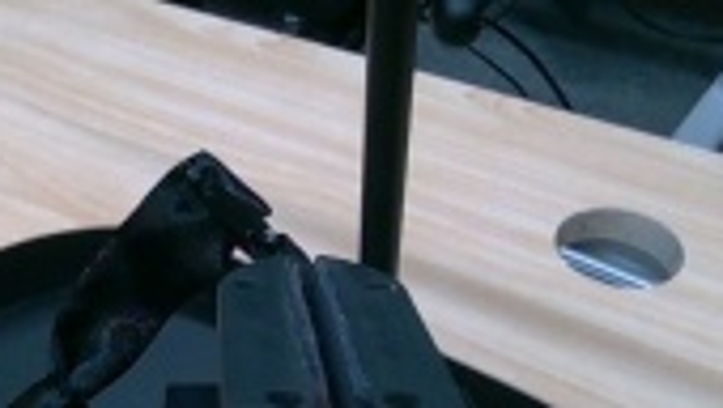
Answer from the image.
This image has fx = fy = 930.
The straight-line distance between the surface at (580, 248) and the surface at (10, 95) is 0.296m.
In this image, the depth of the surface at (10, 95) is roughly 0.477m.
The depth of the surface at (580, 248) is 0.414m.
The surface at (537, 19) has a depth from the camera of 1.857m.
The range from the camera to the surface at (606, 380) is 0.336m.
The surface at (537, 36) sits 1.810m from the camera.
The camera's distance to the surface at (589, 155) comes out to 0.443m.
The surface at (699, 36) lies at roughly 1.806m from the camera.
